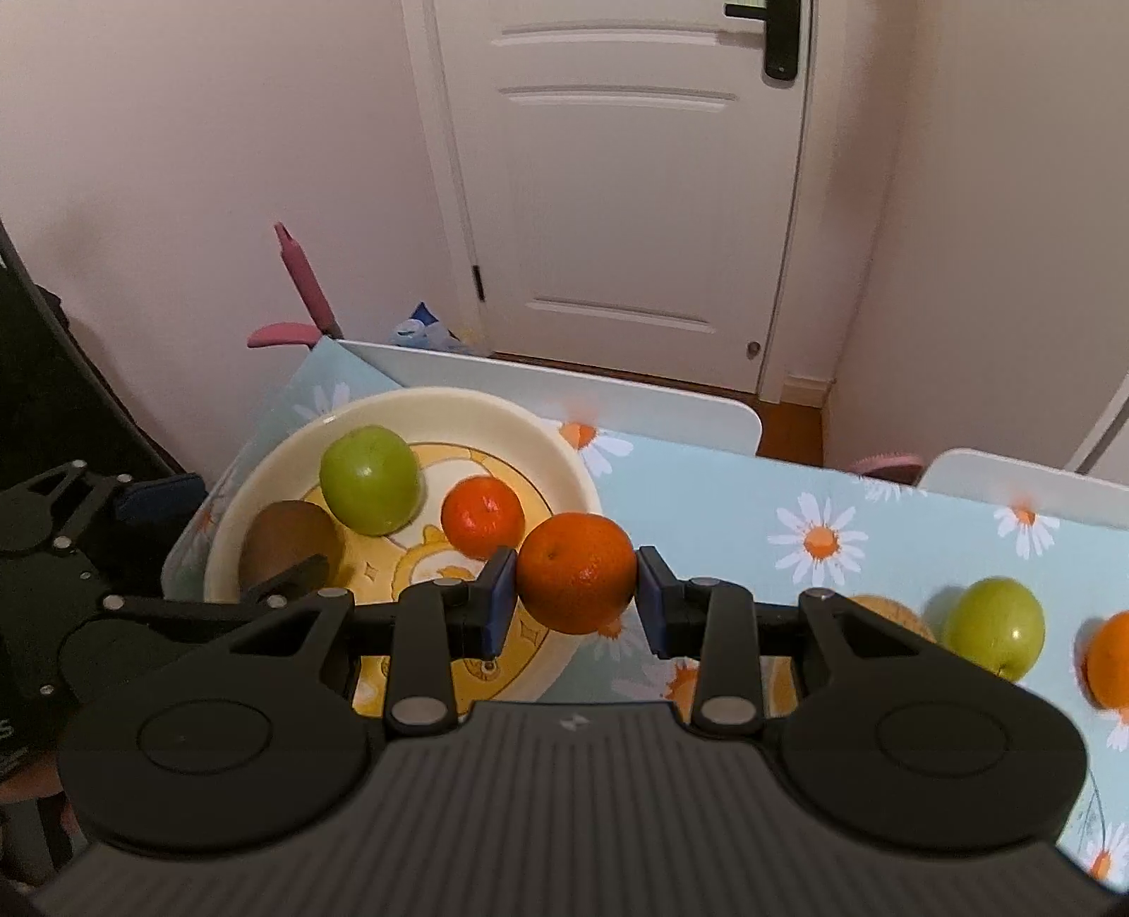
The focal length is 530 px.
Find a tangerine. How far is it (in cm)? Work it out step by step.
Position in the image: (578, 559)
Opposite edges: (576, 513), (576, 633)
Size in the image = 633 - 513 = 120 px
Real size ≈ 3.1 cm
Depth = focal length * real size / size in the image = 530 * 3.1 / 120 = 13.7 cm
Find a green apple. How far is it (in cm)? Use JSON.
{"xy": [370, 475], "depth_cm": 23.7}
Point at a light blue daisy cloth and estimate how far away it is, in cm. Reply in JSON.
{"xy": [777, 530], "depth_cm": 25.3}
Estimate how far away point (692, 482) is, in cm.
27.7
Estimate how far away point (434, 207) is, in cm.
117.6
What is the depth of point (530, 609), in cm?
13.0
